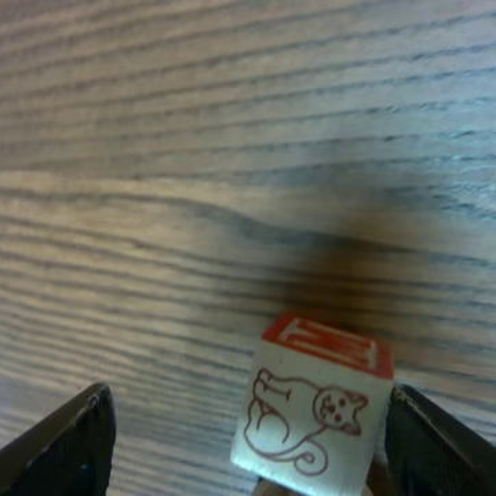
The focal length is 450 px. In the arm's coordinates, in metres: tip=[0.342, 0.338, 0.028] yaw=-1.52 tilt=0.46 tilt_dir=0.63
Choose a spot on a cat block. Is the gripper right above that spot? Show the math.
Cat block: at (309, 434)
Going straight down, the gripper lands at: (252, 402)
Error right in the image ≈ 0.013 m
Error up in the image ≈ -0.006 m
Image right, in the arm's axes = (cos(yaw), sin(yaw)) = (cos(-1.52), sin(-1.52)) = (0.051, -0.999)
Image up, in the arm's axes = (-sin(yaw), cos(yaw)) = (0.999, 0.051)
Move = error right × image right + error up × image up = 0.013 × (0.051, -0.999) + (-0.006) × (0.999, 0.051) = (-0.005, -0.013) m
Target = tip + move = (0.342, 0.338) + (-0.005, -0.013) = (0.337, 0.325) m
Length of the move = √((-0.005)² + (-0.013)²) = 0.014 m
Lined up (within 0.02 m)? 0.014 < 0.02, so yes
